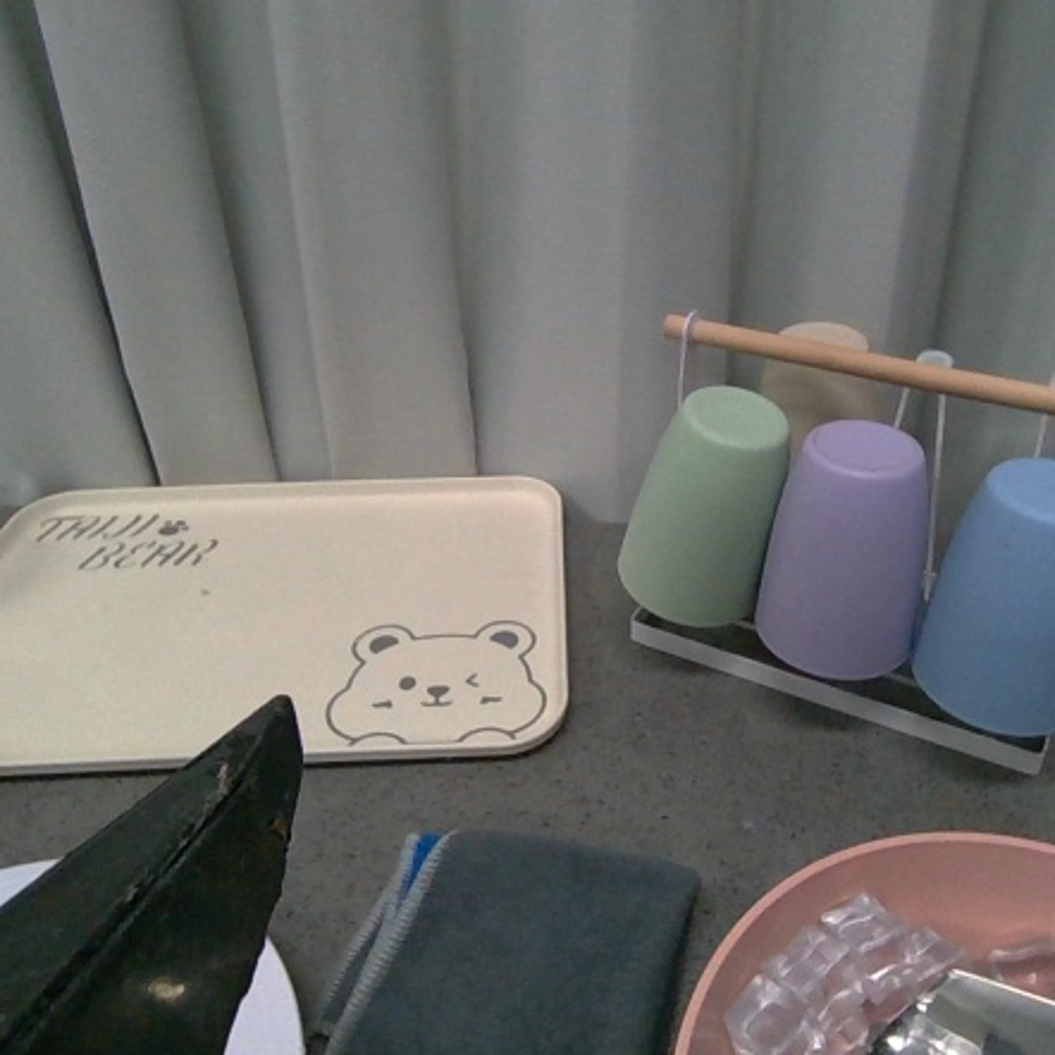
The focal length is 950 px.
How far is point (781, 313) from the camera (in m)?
0.620
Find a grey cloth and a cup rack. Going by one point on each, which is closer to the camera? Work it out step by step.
Grey cloth: pixel (509, 951), depth ≈ 36.6 cm
Cup rack: pixel (891, 700), depth ≈ 48.2 cm
Depths: 36.6 < 48.2
Closer to the camera: grey cloth
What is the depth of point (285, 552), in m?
0.640
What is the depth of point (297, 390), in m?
0.657
